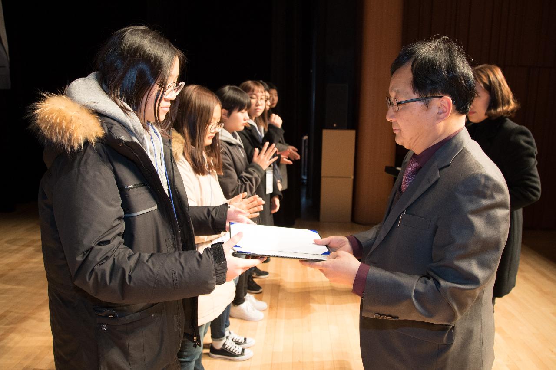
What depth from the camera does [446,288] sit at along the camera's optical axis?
1.02 metres

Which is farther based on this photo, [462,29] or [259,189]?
[462,29]

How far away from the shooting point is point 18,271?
3930 millimetres

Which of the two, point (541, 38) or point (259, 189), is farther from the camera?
point (541, 38)

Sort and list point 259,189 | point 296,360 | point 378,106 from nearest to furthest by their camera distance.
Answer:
point 296,360 → point 259,189 → point 378,106

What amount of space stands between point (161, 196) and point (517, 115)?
19.8 feet

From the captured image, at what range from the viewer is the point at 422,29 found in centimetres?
573

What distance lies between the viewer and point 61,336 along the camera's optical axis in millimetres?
1167

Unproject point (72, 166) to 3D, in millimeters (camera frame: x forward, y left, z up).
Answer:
(1022, 524, 47)

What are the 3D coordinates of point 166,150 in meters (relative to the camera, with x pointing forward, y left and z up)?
(1.42, 0.40, 0.12)

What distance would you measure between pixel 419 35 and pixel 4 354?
591 cm

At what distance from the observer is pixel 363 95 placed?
5.61m

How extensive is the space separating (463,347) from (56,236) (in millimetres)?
1182

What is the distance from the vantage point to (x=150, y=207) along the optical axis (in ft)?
3.84

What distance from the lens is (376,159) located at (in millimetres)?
5715

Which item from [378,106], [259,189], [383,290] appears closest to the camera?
[383,290]

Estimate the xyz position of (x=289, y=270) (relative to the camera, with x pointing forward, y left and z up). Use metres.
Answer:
(4.14, -0.12, -0.88)

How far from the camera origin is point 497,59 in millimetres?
5684

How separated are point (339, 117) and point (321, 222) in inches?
61.9

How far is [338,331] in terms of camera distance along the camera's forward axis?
2945 mm

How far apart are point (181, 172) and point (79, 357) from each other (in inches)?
38.6

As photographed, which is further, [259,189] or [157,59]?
[259,189]

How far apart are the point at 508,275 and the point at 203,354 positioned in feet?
6.37
